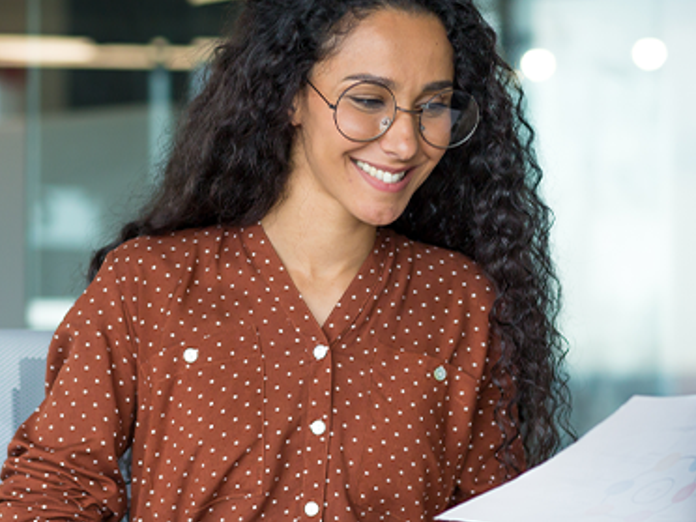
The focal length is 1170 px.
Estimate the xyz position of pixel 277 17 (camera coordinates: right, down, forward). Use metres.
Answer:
(-0.09, -0.33, 1.59)

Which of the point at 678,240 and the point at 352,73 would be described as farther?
the point at 678,240

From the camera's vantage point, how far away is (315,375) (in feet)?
4.74

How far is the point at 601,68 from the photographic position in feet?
11.1

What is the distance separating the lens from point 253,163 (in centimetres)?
160

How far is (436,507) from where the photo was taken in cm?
150

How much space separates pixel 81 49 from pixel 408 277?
232 centimetres

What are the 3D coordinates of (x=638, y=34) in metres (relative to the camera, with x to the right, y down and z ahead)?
(0.84, -0.65, 3.38)

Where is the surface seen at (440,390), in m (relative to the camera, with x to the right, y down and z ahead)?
(0.12, 0.17, 1.52)

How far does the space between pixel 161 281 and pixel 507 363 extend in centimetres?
47

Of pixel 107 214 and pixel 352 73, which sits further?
pixel 107 214

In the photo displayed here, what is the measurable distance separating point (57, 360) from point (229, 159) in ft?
1.22

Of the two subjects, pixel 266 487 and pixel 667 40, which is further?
pixel 667 40

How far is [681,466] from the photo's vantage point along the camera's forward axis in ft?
3.10

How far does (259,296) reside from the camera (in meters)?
1.50

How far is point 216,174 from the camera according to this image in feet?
5.32

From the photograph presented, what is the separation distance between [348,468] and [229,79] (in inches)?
22.8

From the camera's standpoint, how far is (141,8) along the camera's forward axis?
3.69 m

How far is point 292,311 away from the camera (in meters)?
1.49

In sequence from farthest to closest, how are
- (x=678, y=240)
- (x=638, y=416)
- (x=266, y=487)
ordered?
(x=678, y=240), (x=266, y=487), (x=638, y=416)

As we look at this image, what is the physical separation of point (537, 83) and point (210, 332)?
7.16 feet

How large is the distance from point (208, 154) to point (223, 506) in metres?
0.49

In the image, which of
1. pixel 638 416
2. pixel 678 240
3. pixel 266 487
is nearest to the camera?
pixel 638 416
